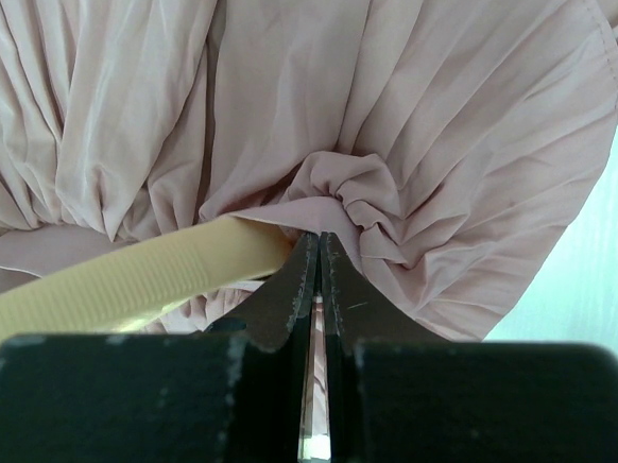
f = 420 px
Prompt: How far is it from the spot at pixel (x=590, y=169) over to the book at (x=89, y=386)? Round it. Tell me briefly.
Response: I can't tell, because I don't see any book.

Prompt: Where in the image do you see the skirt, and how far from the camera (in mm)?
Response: (x=399, y=120), 166mm

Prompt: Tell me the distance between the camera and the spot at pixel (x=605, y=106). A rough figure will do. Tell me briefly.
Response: Close to 155mm.

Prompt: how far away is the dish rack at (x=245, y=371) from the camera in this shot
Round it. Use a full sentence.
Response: I can't tell, because I don't see any dish rack.

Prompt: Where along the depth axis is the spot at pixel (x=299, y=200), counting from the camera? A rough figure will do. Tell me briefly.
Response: Around 165mm.

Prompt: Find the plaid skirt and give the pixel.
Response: I can't find the plaid skirt in this picture.

